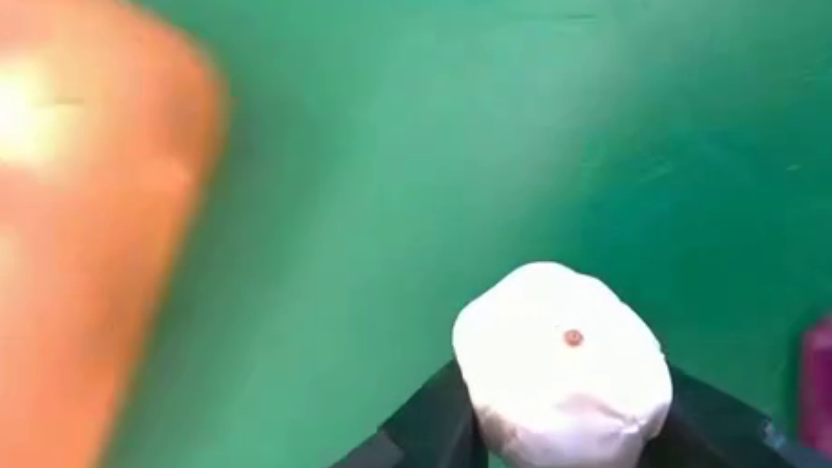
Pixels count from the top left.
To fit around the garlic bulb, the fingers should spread 1.3in.
